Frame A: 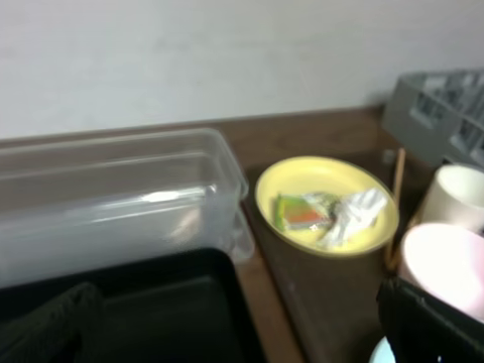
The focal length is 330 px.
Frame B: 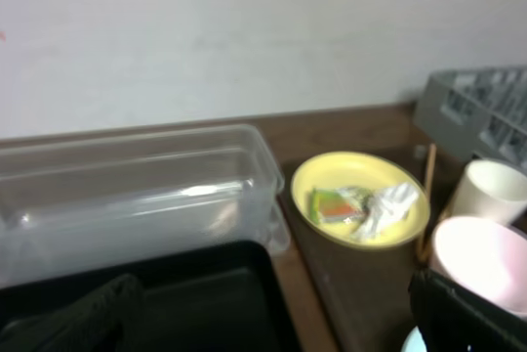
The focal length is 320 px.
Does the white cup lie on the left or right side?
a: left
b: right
b
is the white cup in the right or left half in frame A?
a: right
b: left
a
